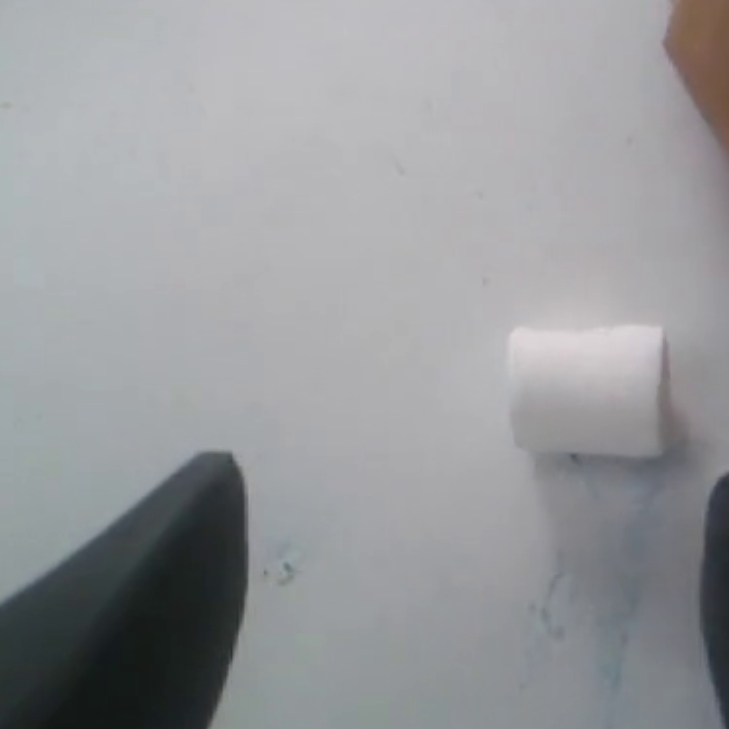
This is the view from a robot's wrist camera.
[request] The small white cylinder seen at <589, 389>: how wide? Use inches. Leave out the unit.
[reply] 1.0
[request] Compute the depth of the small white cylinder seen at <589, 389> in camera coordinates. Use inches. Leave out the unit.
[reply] 6.1
